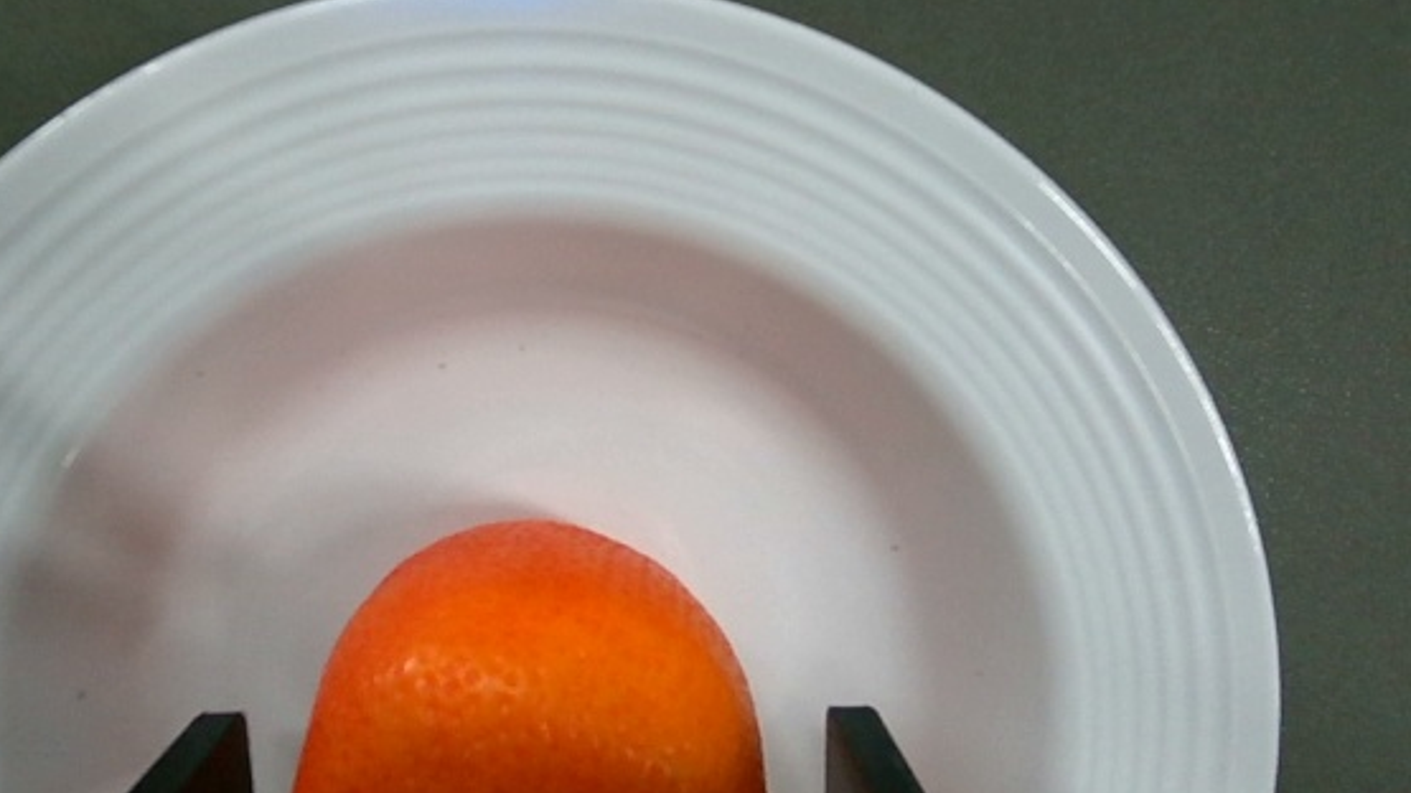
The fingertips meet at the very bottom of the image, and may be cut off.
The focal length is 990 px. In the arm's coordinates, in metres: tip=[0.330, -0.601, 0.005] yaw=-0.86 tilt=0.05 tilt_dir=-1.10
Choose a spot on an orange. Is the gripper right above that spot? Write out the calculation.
Orange: at (527, 766)
Spot straight below the gripper: (543, 774)
Offset right in the image ≈ -0.002 m
Offset up in the image ≈ 0.021 m
Image right, in the arm's axes = (cos(yaw), sin(yaw)) = (cos(-0.86), sin(-0.86)) = (0.652, -0.758)
Image up, in the arm's axes = (-sin(yaw), cos(yaw)) = (0.758, 0.652)
Move = offset right × image right + offset up × image up = -0.002 × (0.652, -0.758) + 0.021 × (0.758, 0.652) = (0.015, 0.015) m
Target = tip + move = (0.330, -0.601) + (0.015, 0.015) = (0.345, -0.586) m
Distance to move = √(0.015² + 0.015²) = 0.021 m
Lined up (within 0.02 m)? 0.021 ≥ 0.02, so no
